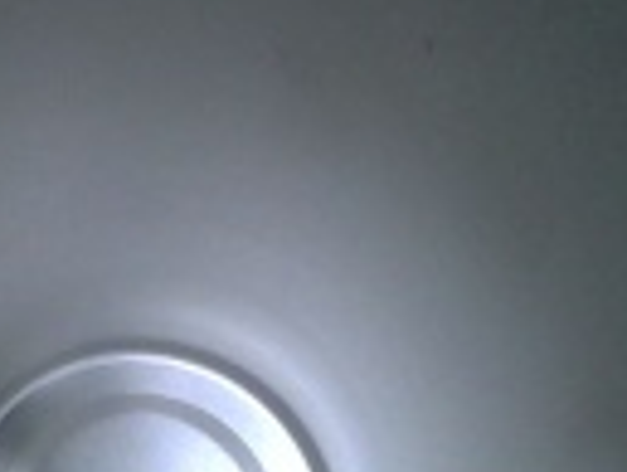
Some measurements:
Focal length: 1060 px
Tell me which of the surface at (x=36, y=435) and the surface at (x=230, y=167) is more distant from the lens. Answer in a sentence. In this photo, of the surface at (x=36, y=435) and the surface at (x=230, y=167), the more distant one is the surface at (x=36, y=435).
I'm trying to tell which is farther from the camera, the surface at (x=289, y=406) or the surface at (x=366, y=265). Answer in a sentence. Of the surface at (x=289, y=406) and the surface at (x=366, y=265), the camera is farther from the surface at (x=289, y=406).
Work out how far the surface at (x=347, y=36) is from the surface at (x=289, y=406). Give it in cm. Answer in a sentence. The 3D distance between the surface at (x=347, y=36) and the surface at (x=289, y=406) comes to 4.9 cm.
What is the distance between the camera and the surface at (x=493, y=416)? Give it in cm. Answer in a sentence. Measured from the camera, the surface at (x=493, y=416) is 9.4 cm away.
